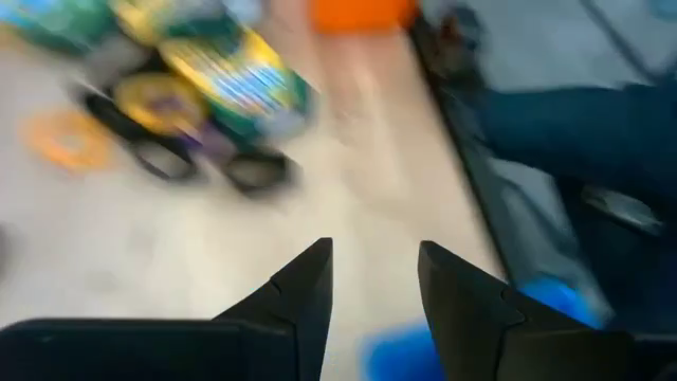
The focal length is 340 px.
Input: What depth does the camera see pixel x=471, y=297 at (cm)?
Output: The camera is 7.0 cm from pixel x=471, y=297.
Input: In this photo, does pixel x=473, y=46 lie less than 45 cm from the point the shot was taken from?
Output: yes
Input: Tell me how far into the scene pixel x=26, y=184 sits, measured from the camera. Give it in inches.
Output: Estimated at 8.9 in.
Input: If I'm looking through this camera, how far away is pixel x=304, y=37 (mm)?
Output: Approximately 330 mm.
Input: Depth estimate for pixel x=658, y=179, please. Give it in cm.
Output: That's 56.8 cm.
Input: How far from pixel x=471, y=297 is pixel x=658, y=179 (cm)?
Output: About 71.1 cm apart.
